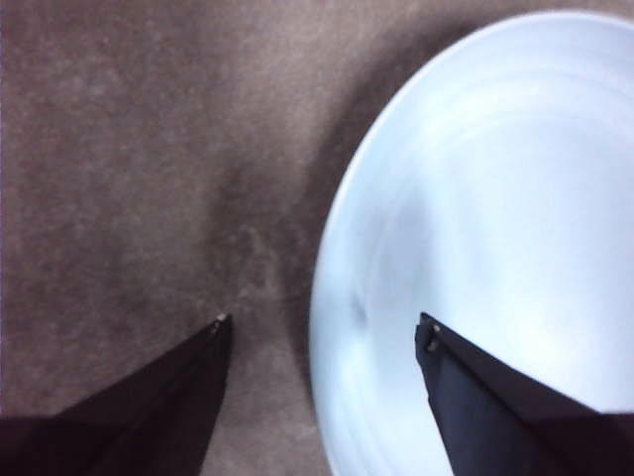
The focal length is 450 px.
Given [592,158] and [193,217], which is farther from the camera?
[592,158]

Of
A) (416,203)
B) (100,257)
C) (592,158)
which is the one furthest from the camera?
(592,158)

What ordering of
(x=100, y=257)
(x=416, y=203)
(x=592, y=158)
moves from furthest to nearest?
(x=592, y=158), (x=416, y=203), (x=100, y=257)

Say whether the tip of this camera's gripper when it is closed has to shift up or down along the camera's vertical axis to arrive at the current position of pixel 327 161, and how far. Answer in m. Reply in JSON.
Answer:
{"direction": "up", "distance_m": 0.054}

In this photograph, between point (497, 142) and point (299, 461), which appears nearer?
point (299, 461)

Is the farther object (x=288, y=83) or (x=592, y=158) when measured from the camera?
(x=592, y=158)

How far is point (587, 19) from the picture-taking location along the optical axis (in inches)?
6.38

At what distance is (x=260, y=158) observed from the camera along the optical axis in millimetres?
150

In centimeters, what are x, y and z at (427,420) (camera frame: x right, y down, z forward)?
(3.5, 6.1, 15.2)

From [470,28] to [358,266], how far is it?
0.345 feet

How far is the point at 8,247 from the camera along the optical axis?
0.129 metres

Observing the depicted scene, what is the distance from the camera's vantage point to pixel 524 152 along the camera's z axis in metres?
0.169

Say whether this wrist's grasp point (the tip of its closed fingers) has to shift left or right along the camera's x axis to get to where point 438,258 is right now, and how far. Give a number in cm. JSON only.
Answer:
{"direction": "right", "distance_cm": 4.0}

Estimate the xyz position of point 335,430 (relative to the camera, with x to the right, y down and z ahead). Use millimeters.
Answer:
(3, 58, 136)

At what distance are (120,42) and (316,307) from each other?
10.2 centimetres

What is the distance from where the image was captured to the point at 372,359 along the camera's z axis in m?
0.146

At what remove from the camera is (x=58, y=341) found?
130 mm

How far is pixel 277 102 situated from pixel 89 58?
2.30 inches

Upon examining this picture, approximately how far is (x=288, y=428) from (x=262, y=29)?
0.436ft

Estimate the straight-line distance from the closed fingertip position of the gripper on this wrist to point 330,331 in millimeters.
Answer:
7

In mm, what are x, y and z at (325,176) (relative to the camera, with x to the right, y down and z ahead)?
(0, -22, 155)

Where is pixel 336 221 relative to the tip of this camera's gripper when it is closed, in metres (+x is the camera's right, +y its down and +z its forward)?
(0.004, -0.032, 0.007)

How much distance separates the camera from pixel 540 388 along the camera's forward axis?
0.088m

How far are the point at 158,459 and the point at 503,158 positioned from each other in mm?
146

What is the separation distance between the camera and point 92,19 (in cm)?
13.9

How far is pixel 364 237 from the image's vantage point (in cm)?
14.7

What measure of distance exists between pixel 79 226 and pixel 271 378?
75 mm
